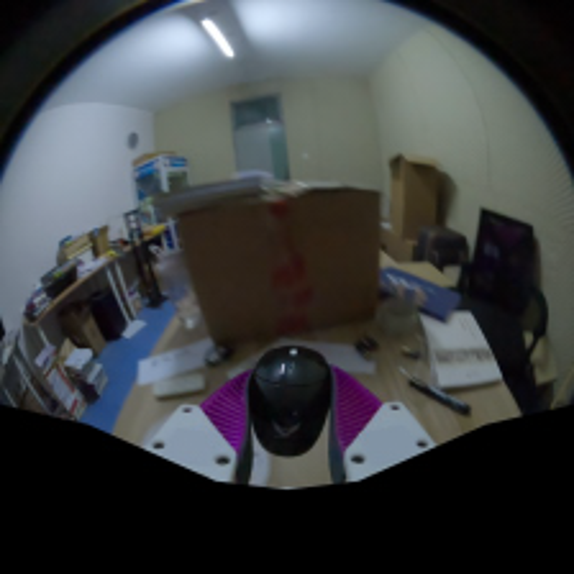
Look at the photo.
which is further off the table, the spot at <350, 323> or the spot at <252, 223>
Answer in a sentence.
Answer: It's the spot at <252, 223>.
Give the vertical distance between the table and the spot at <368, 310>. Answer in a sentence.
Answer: Its height is 26mm.
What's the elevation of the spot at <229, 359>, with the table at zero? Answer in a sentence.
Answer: It's 0mm up.
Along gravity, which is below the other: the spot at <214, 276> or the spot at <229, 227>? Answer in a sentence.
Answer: The spot at <214, 276> is lower.
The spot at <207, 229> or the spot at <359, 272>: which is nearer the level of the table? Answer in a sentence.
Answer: It's the spot at <359, 272>.
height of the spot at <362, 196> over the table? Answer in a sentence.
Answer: It's 302mm up.
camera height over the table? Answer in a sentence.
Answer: It's 340mm up.
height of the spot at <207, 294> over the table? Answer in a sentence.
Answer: It's 142mm up.
